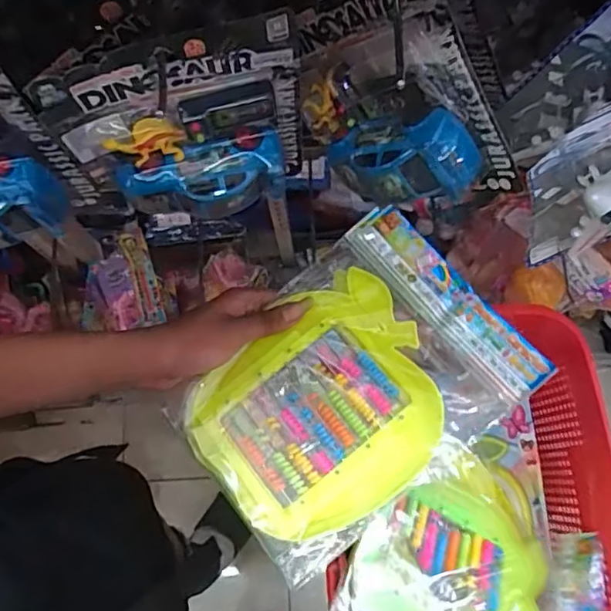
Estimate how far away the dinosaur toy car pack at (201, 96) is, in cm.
48.5
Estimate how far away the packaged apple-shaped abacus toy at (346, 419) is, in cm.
46.8
